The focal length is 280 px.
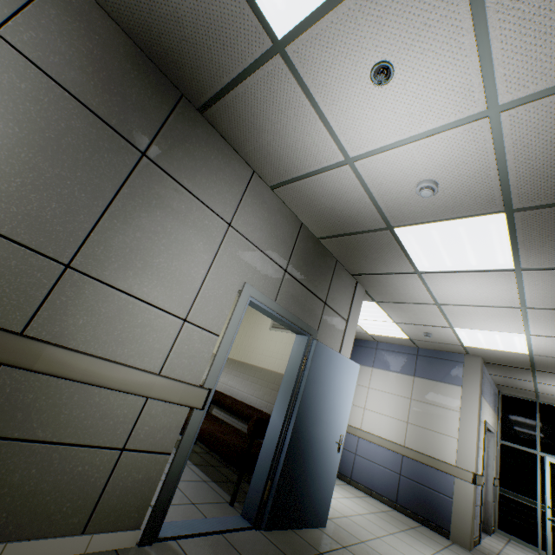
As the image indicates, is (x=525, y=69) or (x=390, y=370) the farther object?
(x=390, y=370)

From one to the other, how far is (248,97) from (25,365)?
7.74 ft

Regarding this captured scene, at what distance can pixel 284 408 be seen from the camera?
10.7 ft

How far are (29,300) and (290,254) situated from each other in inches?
94.8

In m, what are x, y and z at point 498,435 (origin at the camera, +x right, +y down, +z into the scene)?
(5.88, 4.22, 7.39)

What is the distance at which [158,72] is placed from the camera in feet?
7.35

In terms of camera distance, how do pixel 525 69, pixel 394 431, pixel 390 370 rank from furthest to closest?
pixel 390 370 → pixel 394 431 → pixel 525 69

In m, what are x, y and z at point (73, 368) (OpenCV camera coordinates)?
(-1.29, 0.58, 1.76)

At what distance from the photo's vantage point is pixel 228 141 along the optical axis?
268cm

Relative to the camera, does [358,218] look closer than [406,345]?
Yes

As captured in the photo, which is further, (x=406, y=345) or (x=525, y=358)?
(x=406, y=345)

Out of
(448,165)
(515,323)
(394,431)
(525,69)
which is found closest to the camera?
(525,69)

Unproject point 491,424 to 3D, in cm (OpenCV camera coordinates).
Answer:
(519, 357, 674)

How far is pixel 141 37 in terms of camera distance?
2.04 meters

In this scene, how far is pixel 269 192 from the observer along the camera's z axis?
10.2ft

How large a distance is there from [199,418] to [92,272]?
1481mm

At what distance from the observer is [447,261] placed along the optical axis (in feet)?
10.7

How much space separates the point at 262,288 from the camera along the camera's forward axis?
3.02m

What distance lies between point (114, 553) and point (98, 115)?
301 cm

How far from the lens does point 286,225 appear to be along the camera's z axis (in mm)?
3320

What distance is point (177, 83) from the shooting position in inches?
90.1

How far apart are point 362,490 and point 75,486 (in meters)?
6.10

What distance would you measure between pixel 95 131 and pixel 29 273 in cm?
104
